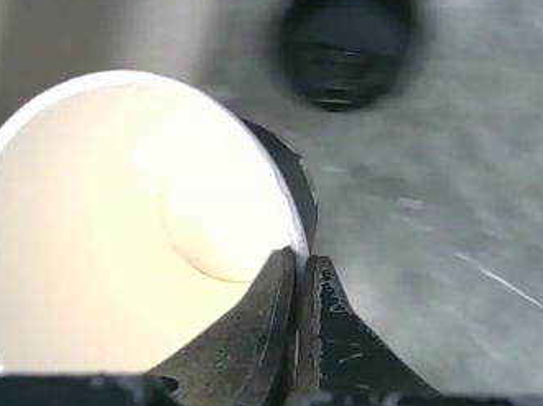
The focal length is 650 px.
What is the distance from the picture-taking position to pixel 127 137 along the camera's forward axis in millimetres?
185

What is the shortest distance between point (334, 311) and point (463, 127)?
0.335 m

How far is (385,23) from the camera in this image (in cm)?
40.0

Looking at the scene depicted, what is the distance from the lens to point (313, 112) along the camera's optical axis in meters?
0.443

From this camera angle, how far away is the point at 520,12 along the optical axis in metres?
0.407

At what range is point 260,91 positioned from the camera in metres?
0.456

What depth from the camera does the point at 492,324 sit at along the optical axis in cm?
39.7

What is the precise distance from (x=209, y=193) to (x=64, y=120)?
0.219 ft

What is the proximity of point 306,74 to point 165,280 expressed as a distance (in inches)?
9.16

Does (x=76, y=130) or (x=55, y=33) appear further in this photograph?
(x=55, y=33)

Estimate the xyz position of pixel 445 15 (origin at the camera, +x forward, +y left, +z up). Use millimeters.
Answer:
(422, -117, 126)

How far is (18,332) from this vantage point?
16.5 centimetres

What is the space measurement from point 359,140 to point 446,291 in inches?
4.55

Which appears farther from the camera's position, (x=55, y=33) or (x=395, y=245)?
(x=55, y=33)

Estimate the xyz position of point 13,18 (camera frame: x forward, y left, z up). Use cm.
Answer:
(49.1, 18.9, 13.6)

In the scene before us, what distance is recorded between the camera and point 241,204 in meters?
0.215

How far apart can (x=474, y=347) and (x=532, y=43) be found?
0.200 meters

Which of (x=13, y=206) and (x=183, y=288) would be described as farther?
(x=183, y=288)

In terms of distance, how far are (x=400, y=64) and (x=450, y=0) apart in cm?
6.8

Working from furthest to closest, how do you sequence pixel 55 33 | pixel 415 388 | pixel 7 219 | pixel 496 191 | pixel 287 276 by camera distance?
pixel 55 33 → pixel 496 191 → pixel 7 219 → pixel 287 276 → pixel 415 388

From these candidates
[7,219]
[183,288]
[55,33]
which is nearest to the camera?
[7,219]

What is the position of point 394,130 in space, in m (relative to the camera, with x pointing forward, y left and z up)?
(0.426, -0.083, 0.049)

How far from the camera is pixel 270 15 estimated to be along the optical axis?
0.459 meters
